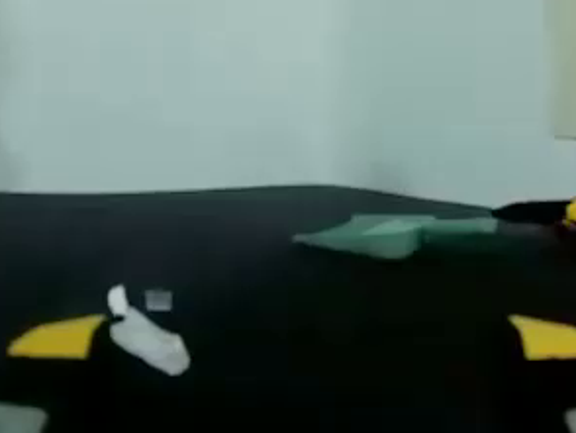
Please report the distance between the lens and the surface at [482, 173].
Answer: around 0.769 m
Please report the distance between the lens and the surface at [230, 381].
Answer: around 0.185 m
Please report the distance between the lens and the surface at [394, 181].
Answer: around 0.903 m
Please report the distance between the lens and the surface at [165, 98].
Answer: around 0.654 m
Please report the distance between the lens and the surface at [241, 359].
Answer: around 0.207 m
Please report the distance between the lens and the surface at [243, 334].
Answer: around 0.235 m
